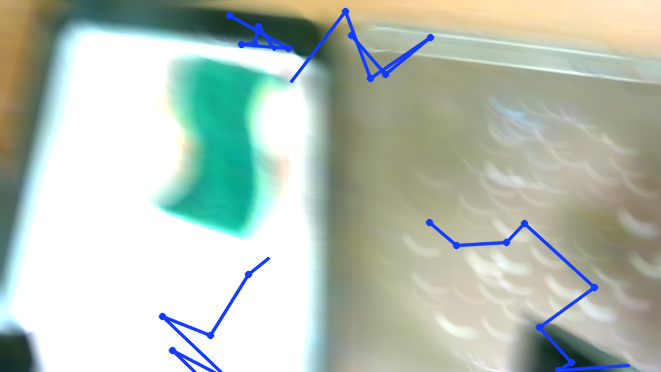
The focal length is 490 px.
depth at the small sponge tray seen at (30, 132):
291mm
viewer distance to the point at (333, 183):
337mm
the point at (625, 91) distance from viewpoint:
429mm
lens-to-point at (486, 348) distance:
323mm
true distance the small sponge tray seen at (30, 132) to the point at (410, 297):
265mm
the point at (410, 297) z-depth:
323mm
